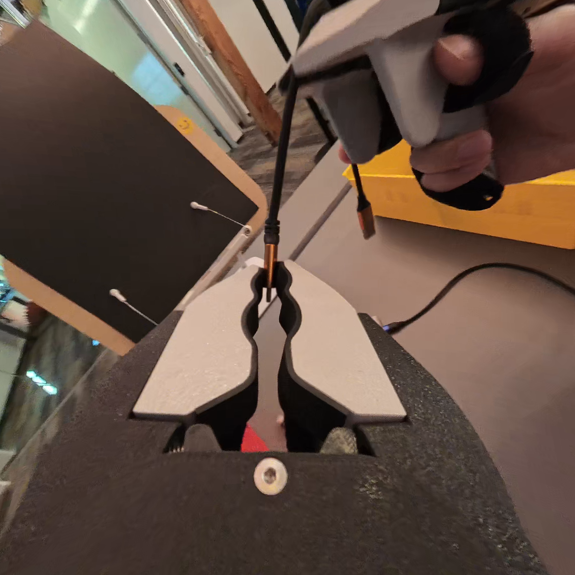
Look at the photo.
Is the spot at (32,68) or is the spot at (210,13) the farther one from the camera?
The spot at (210,13).
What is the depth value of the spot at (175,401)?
2.5 inches.
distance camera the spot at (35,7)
118.6 inches.
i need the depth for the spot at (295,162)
100.2 inches.
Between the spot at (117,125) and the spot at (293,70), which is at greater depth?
The spot at (117,125).
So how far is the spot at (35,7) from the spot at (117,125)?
190.8 inches.
